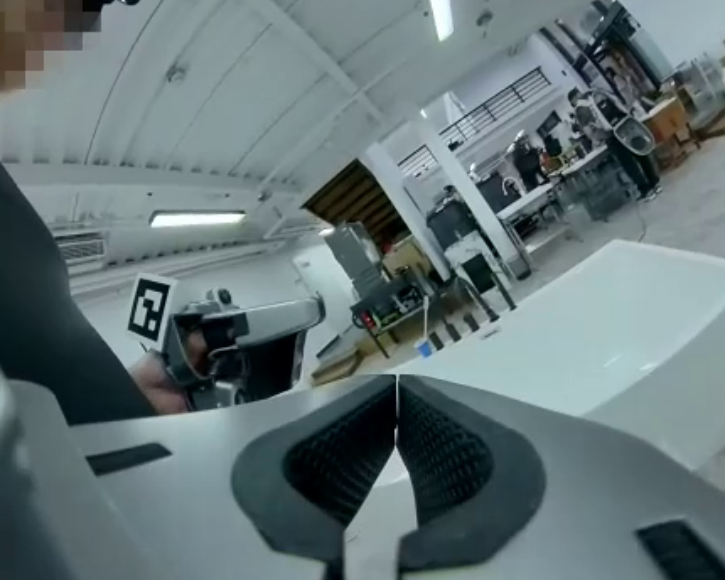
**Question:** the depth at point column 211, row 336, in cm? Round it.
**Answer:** 19 cm

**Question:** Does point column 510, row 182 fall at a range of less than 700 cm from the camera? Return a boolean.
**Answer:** True

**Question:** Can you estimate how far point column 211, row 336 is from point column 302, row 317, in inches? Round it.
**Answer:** 3 in

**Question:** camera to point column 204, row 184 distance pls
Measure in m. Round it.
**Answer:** 2.33 m

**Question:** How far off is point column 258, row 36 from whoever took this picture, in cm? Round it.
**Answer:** 124 cm

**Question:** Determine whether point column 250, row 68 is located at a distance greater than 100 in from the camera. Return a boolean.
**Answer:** False

